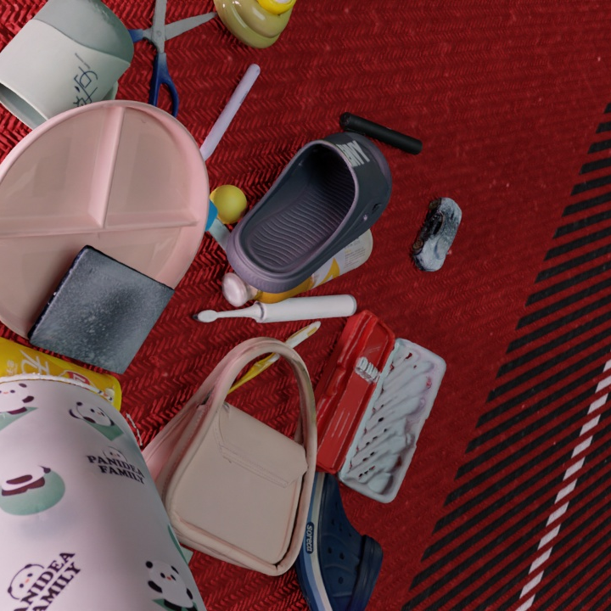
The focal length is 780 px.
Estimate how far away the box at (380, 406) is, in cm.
95.5
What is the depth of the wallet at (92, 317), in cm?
70.2
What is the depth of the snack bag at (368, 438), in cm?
98.7
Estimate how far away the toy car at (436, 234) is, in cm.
103.0
